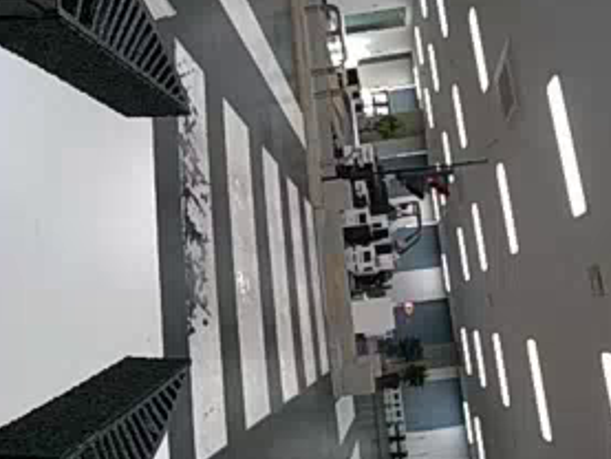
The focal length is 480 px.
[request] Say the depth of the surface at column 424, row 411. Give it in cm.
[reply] 1462.9 cm
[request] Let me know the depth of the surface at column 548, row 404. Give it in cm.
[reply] 548.9 cm
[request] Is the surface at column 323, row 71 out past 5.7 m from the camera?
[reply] yep
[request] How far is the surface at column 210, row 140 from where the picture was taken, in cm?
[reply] 311.6 cm
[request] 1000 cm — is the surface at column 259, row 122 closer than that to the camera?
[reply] yep
